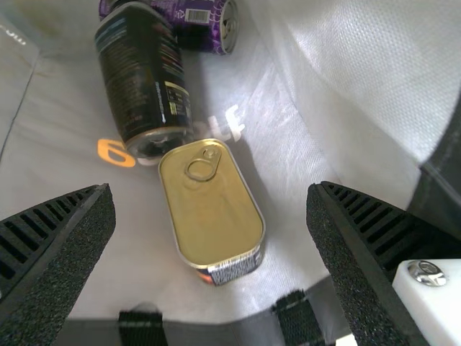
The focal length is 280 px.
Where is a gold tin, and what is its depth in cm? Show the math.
Pixel: (209, 205)
Edge pixels: (184, 146), (238, 277)
Span in the image = sqrt((238 - 184)^2 + (277 - 146)^2) = 142 px
Real span ≈ 10.7 cm
Depth = focal length * real span / span in the image = 280 * 10.7 / 142 = 21.1 cm
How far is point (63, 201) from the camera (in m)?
0.097
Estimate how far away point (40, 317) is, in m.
0.066
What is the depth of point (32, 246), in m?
0.078
